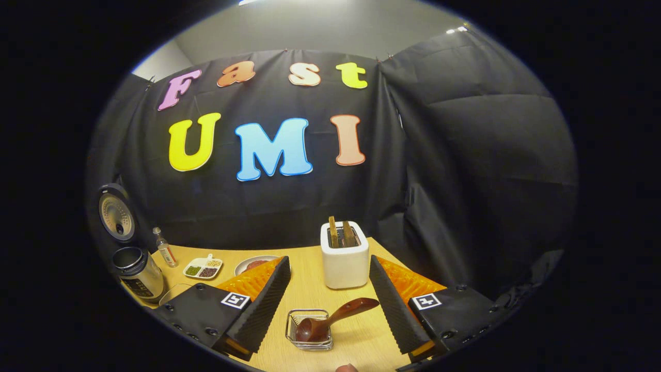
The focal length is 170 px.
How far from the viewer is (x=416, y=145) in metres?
0.778

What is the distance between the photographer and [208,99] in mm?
586

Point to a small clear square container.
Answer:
(299, 338)

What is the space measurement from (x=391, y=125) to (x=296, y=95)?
0.572 m

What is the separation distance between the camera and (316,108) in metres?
0.784

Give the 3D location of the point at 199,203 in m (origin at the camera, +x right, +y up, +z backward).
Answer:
(-0.645, -0.079, -0.611)

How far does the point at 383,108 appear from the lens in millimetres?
873

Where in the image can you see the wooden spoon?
(332, 317)

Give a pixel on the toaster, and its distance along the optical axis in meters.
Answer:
[344,263], 0.367 meters

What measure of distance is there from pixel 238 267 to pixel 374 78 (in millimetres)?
1410

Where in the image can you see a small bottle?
[164, 248]

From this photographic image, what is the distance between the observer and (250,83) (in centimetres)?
65.9

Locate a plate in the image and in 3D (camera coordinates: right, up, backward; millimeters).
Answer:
(246, 263), at (-318, -309, -494)

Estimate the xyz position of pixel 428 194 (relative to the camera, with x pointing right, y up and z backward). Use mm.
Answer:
(499, -27, -758)

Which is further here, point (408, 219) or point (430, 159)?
point (408, 219)

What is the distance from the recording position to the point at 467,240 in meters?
0.526

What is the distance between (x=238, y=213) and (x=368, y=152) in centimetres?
76.3

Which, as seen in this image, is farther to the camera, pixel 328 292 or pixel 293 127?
pixel 293 127

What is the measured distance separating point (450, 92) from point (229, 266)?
1.283 metres

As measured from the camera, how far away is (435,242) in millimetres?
661

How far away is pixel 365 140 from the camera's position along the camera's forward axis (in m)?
0.875

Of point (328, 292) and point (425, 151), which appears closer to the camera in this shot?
point (328, 292)
